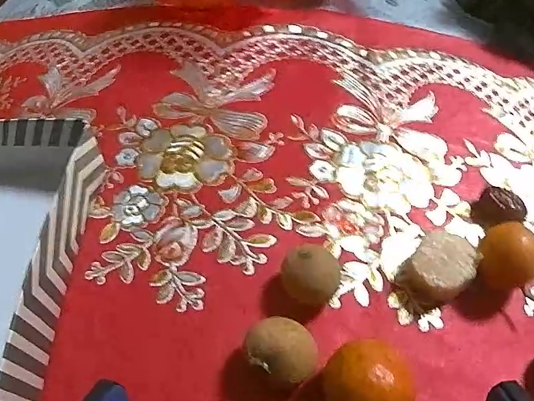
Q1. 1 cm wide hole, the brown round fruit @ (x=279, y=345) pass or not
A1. no

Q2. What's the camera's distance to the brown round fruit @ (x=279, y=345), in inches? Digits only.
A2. 5.9

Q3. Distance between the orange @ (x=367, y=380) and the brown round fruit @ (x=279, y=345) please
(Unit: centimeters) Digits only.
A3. 3.4

